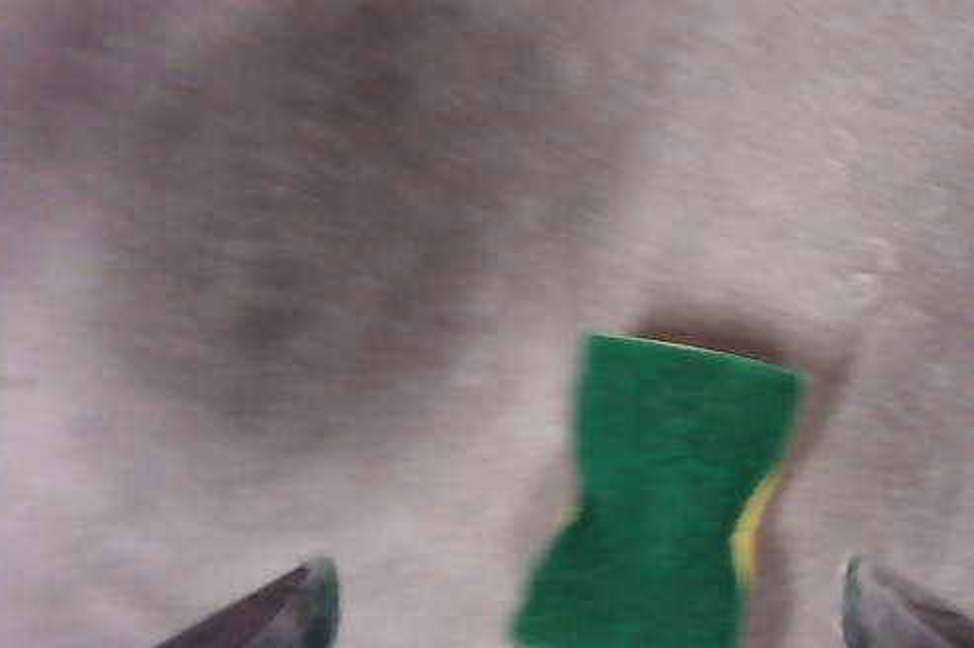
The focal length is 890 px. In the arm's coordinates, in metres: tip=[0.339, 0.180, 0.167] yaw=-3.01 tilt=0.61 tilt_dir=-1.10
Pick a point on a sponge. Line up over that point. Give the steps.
Sponge: at (637, 597)
Spot straight below the gripper: (683, 584)
Gap right in the image ≈ -0.014 m
Gap up in the image ≈ -0.003 m
Image right, in the arm's axes = (cos(yaw), sin(yaw)) = (cos(-3.01), sin(-3.01)) = (-0.991, -0.131)
Image up, in the arm's axes = (-sin(yaw), cos(yaw)) = (0.131, -0.991)
Move = gap right * image right + gap up * image up = -0.014 * (-0.991, -0.131) + (-0.003) * (0.131, -0.991) = (0.013, 0.005) m
New position = tip + move = (0.339, 0.180) + (0.013, 0.005) = (0.352, 0.185) m
Length of the move = sqrt(0.013^2 + 0.005^2) = 0.014 m
Lined up to begin with (within 0.02 m)? 0.014 < 0.02, so yes
